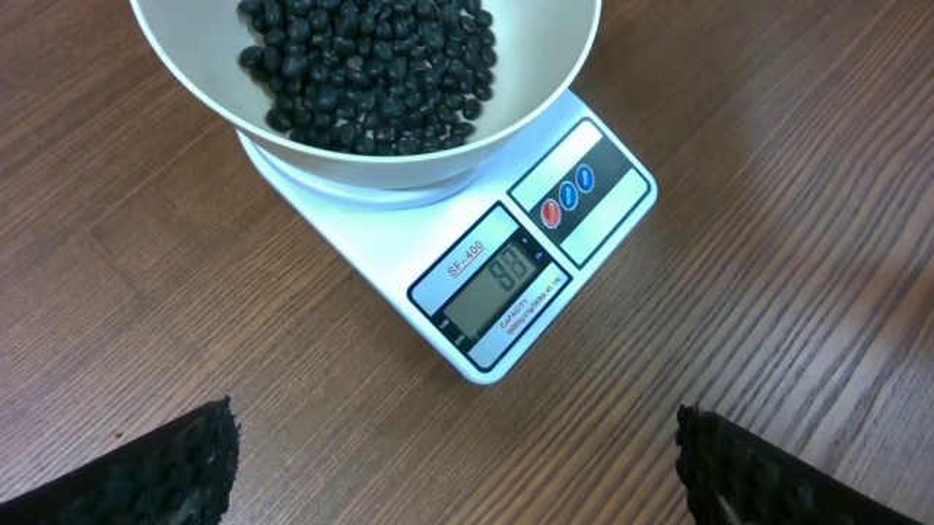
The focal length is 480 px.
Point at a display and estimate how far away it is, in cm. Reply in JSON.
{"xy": [501, 282], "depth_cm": 23.6}
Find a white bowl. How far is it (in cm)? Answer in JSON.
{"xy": [196, 29], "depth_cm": 18.7}
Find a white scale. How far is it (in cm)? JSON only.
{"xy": [477, 248], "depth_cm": 23.6}
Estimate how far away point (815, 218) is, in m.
0.30
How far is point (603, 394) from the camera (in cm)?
25.2
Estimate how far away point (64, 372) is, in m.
0.21
